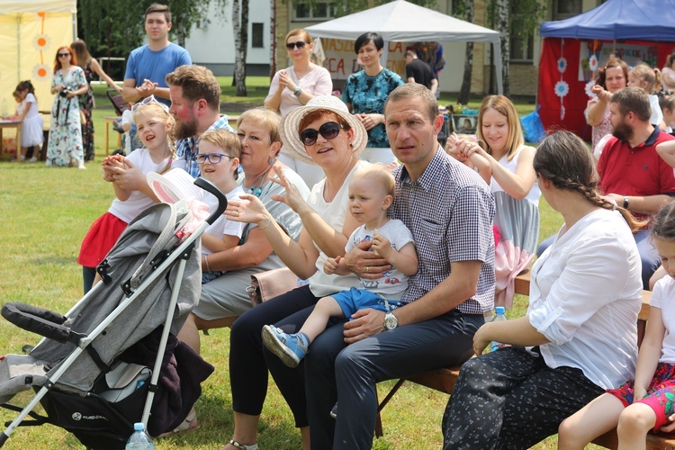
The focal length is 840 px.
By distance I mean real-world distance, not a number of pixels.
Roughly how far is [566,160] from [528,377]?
2.59ft

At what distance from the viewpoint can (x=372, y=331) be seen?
334 centimetres

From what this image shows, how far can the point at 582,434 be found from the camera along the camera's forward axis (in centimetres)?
274

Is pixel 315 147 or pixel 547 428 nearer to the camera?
pixel 547 428

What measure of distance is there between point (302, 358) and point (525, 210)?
5.52 feet

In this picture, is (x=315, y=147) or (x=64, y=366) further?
(x=315, y=147)

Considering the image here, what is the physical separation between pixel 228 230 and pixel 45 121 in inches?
567

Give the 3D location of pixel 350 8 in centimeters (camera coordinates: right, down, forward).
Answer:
(50, -821, 3189)

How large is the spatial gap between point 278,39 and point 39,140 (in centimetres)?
2482

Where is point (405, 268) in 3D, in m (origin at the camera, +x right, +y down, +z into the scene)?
(0.28, 0.18, 3.44)

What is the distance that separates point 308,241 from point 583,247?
150cm

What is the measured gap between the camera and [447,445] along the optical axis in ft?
9.43

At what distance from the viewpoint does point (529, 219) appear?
4.52m

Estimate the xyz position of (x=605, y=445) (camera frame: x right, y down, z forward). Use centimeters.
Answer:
(91, 75, 285)

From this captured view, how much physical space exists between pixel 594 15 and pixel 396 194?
15546mm

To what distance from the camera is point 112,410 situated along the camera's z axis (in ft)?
11.0

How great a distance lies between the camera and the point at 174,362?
3584 millimetres

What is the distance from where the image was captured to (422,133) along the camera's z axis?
11.4 ft

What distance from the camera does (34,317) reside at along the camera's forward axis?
3.20 meters

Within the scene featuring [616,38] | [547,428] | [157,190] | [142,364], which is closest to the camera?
[547,428]

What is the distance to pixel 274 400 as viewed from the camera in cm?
461

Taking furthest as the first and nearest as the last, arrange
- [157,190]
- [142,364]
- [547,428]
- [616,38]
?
[616,38] > [157,190] > [142,364] > [547,428]
